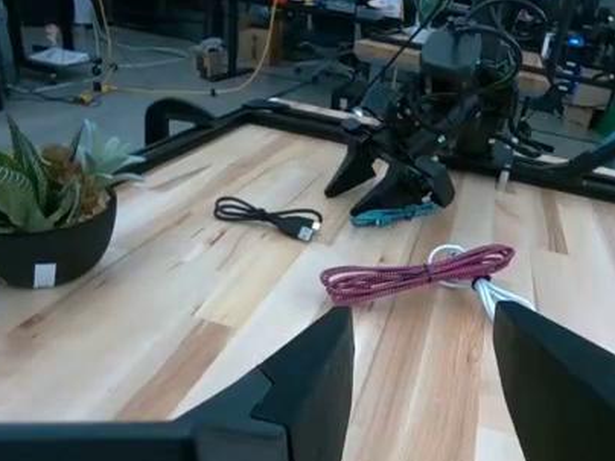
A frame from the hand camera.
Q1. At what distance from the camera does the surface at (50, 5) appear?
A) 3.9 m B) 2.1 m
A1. A) 3.9 m

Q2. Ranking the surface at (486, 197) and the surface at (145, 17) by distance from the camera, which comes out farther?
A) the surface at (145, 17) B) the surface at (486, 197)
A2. A) the surface at (145, 17)

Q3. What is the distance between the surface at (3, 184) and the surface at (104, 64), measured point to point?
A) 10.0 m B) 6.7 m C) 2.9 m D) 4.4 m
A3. D) 4.4 m

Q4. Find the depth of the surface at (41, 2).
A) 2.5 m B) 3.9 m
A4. B) 3.9 m

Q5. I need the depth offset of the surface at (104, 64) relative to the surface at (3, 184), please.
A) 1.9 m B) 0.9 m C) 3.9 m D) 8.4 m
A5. C) 3.9 m

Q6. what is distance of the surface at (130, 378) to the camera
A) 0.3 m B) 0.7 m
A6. A) 0.3 m

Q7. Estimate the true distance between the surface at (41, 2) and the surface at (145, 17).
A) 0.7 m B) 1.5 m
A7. B) 1.5 m

